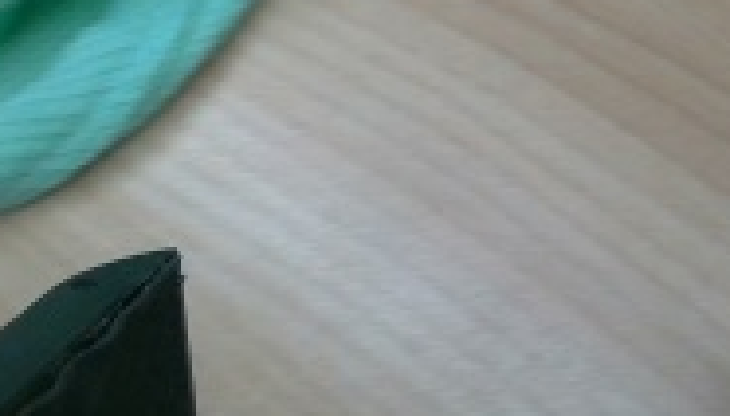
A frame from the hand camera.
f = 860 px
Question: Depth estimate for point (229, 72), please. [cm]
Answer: 15.0 cm.

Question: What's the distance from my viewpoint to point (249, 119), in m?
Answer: 0.146 m.

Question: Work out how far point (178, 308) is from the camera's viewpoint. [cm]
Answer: 9.0 cm.

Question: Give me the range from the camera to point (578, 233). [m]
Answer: 0.132 m.

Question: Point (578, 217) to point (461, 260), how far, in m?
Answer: 0.020 m.

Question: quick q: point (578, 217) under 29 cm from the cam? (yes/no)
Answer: Yes.

